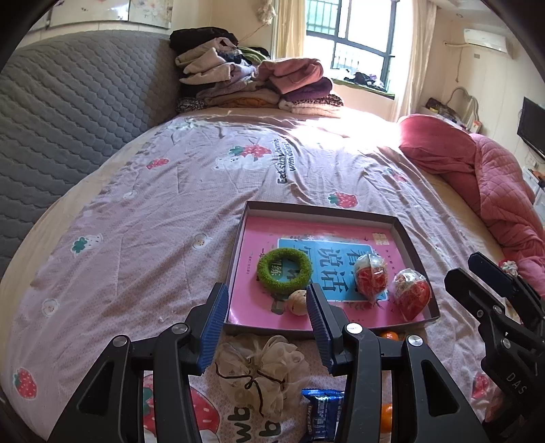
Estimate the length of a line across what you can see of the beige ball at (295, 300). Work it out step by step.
Actual size ≈ 3.0 cm
Opposite edges: (295, 290), (296, 315)
Apparent size = sqrt((296 - 295)^2 + (315 - 290)^2) = 25 px
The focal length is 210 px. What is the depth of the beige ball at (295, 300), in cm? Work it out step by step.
Distance = focal length * actual size / apparent size = 210 * 3.0 / 25 = 25.2 cm
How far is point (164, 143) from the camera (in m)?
0.58
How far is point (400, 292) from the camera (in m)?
0.24
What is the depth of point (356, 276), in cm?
26.4
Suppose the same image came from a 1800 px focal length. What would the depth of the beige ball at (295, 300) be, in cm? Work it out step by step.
Distance = focal length * actual size / apparent size = 1800 * 3.0 / 25 = 216.0 cm
